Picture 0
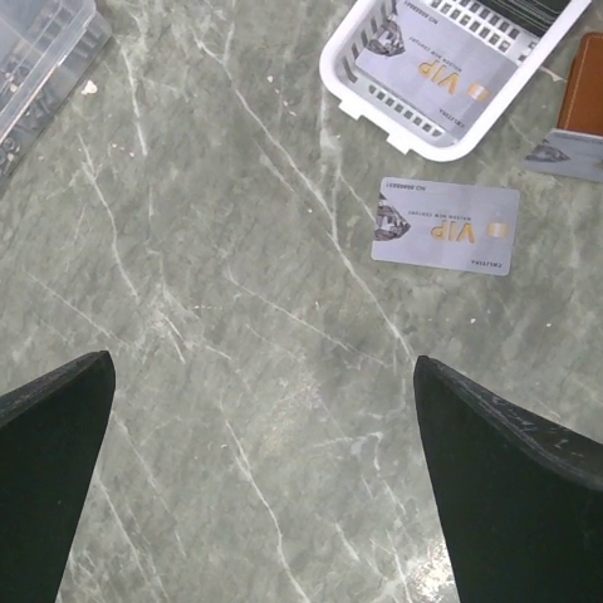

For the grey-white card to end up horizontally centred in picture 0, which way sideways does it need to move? Left
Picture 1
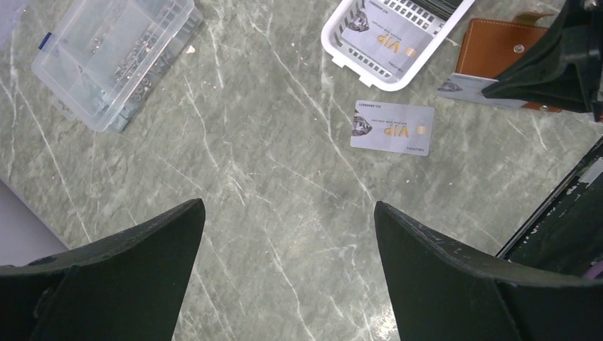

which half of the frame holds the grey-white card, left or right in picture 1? Right
